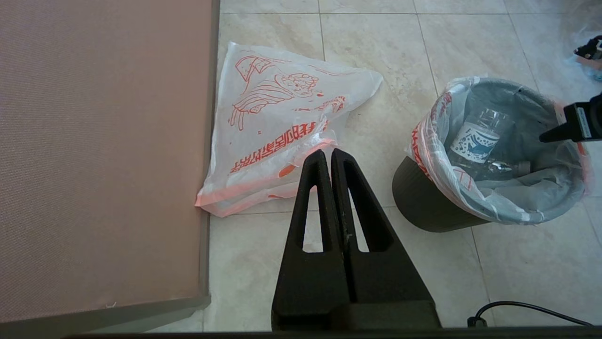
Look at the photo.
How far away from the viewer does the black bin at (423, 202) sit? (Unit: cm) That's 58.9 cm.
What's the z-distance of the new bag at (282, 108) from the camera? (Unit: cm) Maybe 58.1 cm.
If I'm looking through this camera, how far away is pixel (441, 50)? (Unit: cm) Looks like 93.9 cm.
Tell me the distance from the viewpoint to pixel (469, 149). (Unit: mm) Around 534 mm.
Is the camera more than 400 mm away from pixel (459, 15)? yep
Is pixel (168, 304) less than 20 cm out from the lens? nope
